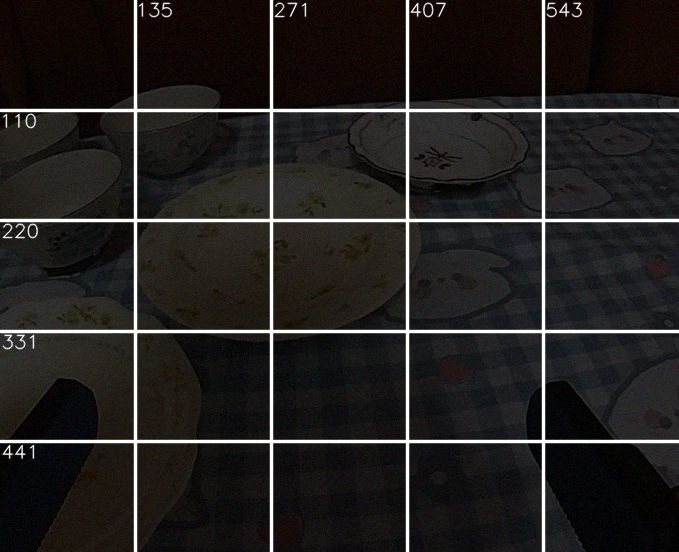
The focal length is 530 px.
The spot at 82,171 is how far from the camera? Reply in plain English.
The distance from the camera to the spot at 82,171 is 16.3 inches.
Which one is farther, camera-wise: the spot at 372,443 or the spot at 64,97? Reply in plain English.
Of the spot at 372,443 and the spot at 64,97, the one farther from the camera is the spot at 64,97.
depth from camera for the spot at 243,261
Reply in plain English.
The camera's distance to the spot at 243,261 comes out to 15.4 inches.
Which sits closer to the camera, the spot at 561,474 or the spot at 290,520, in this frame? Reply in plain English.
Of the spot at 290,520 and the spot at 561,474, the one nearer the lens is the spot at 561,474.
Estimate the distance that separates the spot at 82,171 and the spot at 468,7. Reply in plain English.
Measured in 3D, the distance from the spot at 82,171 to the spot at 468,7 is 18.3 inches.
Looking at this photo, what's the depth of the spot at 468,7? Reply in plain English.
In camera coordinates, the spot at 468,7 has a depth of 21.7 inches.
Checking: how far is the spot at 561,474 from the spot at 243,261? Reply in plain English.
The segment joining the spot at 561,474 and the spot at 243,261 has a length of 12.8 inches.
